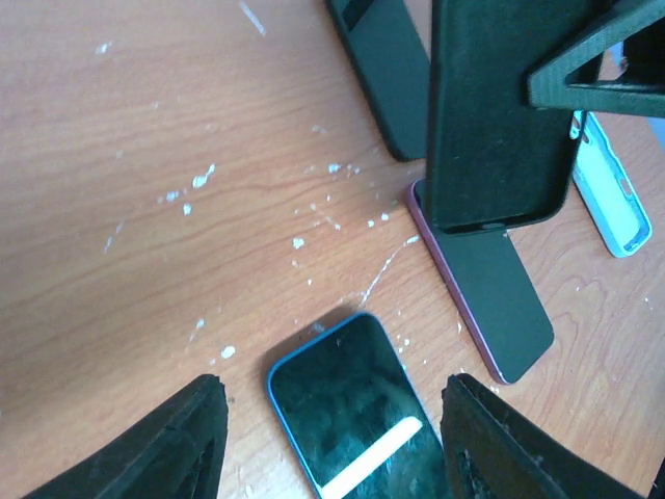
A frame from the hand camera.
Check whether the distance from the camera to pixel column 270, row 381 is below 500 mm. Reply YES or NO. YES
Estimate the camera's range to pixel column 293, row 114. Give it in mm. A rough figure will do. 243 mm
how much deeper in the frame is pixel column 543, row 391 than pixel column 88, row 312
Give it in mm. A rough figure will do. 117 mm
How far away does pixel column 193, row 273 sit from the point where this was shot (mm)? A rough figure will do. 189 mm
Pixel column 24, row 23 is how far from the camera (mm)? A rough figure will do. 184 mm
